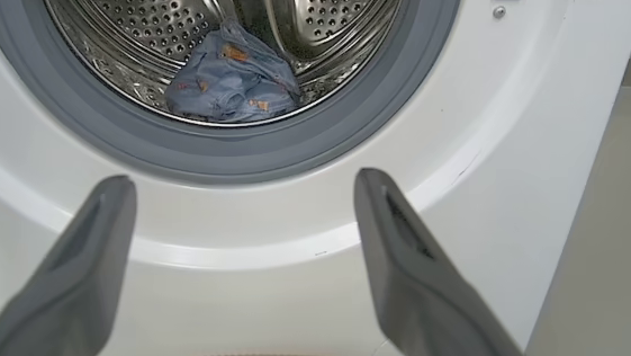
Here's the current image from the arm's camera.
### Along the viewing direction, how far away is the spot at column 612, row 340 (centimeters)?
Measured from the camera, the spot at column 612, row 340 is 69 centimeters away.

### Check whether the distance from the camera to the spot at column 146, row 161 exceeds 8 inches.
yes

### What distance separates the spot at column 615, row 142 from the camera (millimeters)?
The distance between the lens and the spot at column 615, row 142 is 1049 millimeters.

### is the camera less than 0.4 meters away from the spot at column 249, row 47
no

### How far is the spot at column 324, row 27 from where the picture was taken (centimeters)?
Relative to the camera, the spot at column 324, row 27 sits at a depth of 66 centimeters.

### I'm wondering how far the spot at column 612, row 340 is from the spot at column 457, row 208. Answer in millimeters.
A string stretched from the spot at column 457, row 208 to the spot at column 612, row 340 would measure 368 millimeters.

